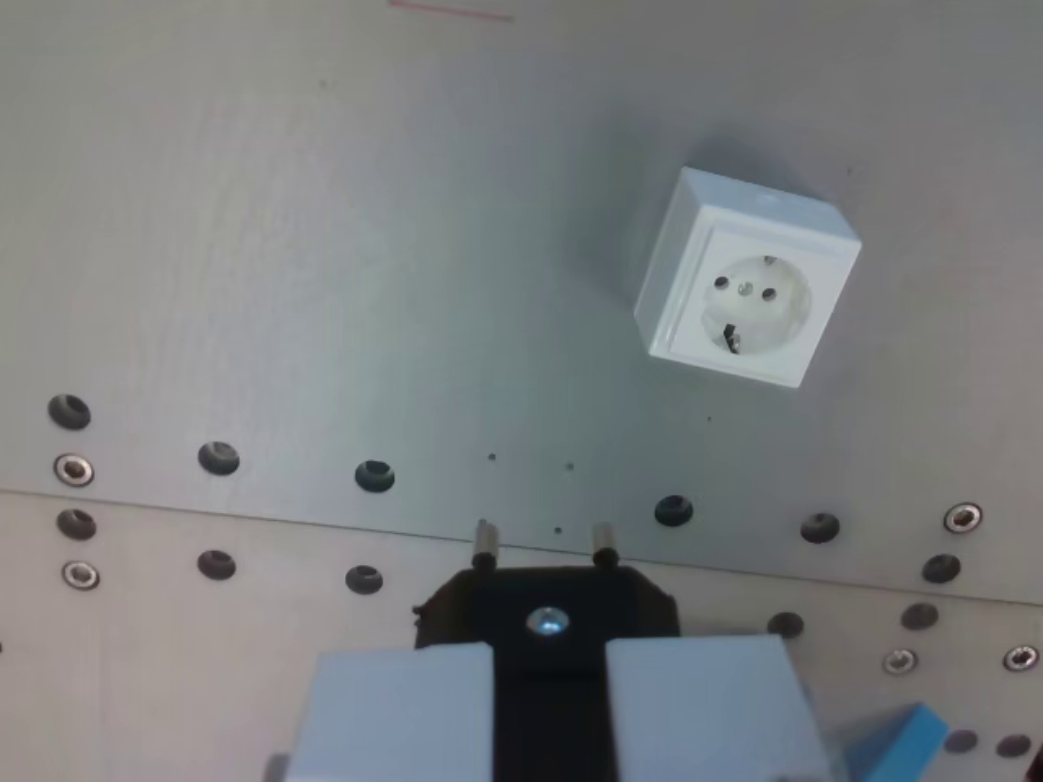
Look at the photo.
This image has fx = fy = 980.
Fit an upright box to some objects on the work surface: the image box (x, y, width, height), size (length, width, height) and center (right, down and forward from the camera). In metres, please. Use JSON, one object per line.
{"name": "white power socket", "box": [636, 168, 226, 220], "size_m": [0.062, 0.061, 0.052], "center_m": [0.083, -0.046, 0.381]}

